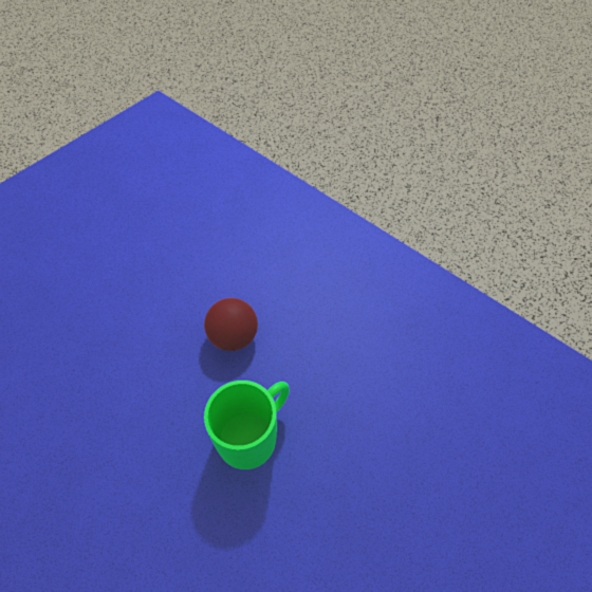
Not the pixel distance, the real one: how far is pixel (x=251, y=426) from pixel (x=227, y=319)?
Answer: 13 centimeters
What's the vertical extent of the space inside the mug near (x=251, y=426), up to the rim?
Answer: 8 centimeters
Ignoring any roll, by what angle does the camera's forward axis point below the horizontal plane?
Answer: 57°
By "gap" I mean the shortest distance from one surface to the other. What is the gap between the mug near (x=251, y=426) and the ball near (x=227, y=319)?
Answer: 7 centimeters
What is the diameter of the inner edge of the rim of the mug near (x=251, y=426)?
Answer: 7 centimeters
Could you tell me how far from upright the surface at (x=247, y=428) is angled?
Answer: 90°
